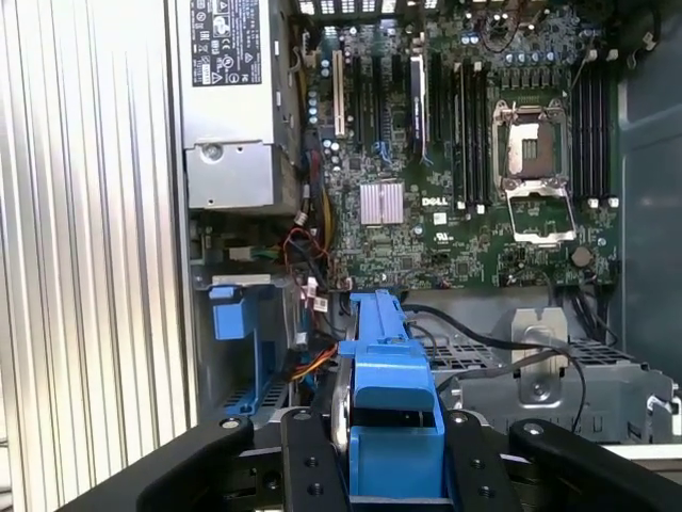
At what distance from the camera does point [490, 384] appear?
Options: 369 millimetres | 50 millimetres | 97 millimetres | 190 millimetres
369 millimetres
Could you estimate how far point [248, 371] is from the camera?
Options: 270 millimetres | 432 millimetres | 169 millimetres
432 millimetres
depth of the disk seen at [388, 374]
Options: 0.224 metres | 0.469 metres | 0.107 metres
0.107 metres
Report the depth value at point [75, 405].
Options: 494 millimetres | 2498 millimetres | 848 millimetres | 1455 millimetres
494 millimetres
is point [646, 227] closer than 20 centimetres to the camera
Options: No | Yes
No
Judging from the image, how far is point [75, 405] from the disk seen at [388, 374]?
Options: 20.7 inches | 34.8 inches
20.7 inches
